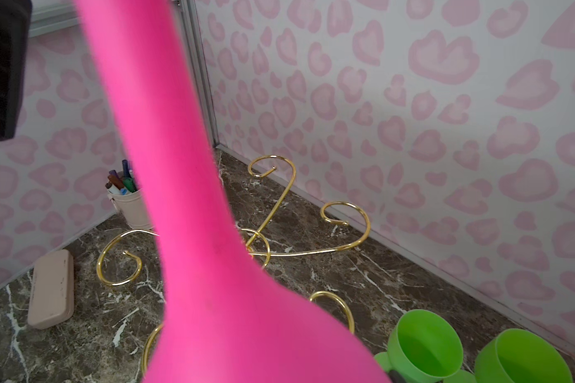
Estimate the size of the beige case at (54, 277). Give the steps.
Real span ≈ 16.5 cm
Edge pixels: (48, 326), (58, 250)
Apparent span = sqrt((58 - 48)^2 + (326 - 250)^2) = 77 px
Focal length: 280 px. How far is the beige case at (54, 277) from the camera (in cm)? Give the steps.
Distance from the camera = focal length * real span / apparent span = 280 * 16.5 / 77 = 60.0 cm
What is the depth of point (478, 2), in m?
0.372
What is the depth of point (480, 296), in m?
0.598
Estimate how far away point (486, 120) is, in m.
0.436
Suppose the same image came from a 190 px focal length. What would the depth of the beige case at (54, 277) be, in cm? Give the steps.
Distance from the camera = focal length * real span / apparent span = 190 * 16.5 / 77 = 40.7 cm
